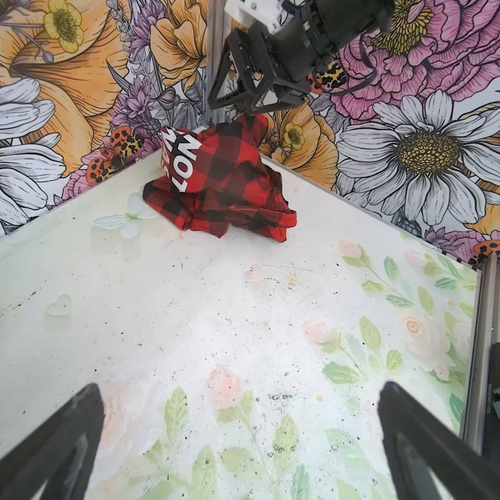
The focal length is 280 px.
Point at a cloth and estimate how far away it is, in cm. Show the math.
Location: (217, 188)
Endpoints: (217, 236), (226, 123)
Apparent size = sqrt((226 - 217)^2 + (236 - 123)^2) = 113 px
Actual size ≈ 18.3 cm
Distance from the camera = focal length * actual size / apparent size = 280 * 18.3 / 113 = 45.3 cm
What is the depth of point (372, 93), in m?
0.55
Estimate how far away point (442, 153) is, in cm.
53.7
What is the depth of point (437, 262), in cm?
55.1
